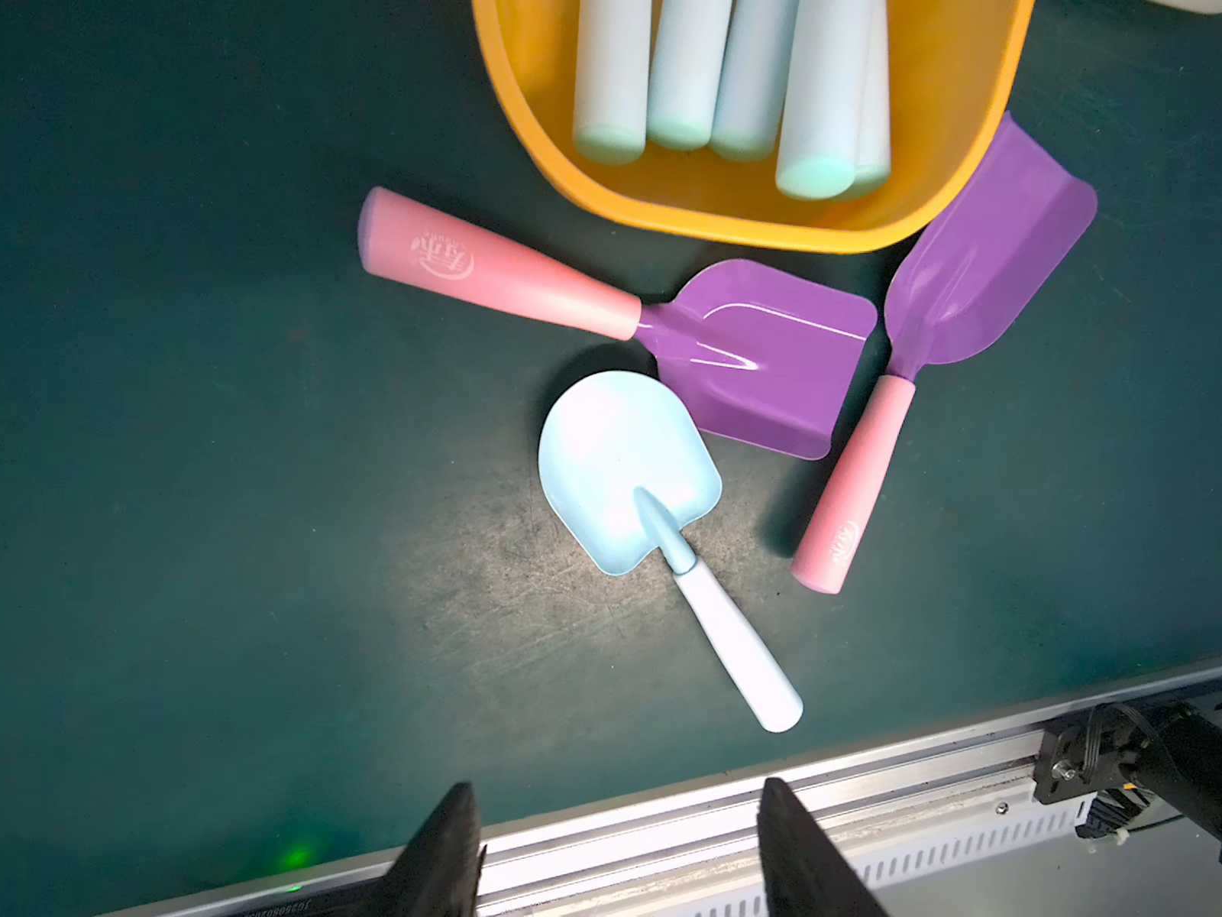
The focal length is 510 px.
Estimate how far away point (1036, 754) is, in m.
0.393
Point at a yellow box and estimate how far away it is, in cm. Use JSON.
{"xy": [956, 43], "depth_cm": 17.4}
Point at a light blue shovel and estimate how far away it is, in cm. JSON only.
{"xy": [630, 479], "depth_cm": 24.0}
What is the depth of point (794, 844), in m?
0.074
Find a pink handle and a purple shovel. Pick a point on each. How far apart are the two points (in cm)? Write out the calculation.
Pink handle: pixel (426, 250), depth ≈ 17.3 cm
Purple shovel: pixel (987, 253), depth ≈ 24.0 cm
Difference across the image ≈ 23.9 cm
Depth difference = 24.0 − 17.3 = 6.7 cm
Distance = √(difference across the image² + depth difference²) = √(23.9² + 6.7²) = 24.8 cm
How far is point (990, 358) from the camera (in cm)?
27.2
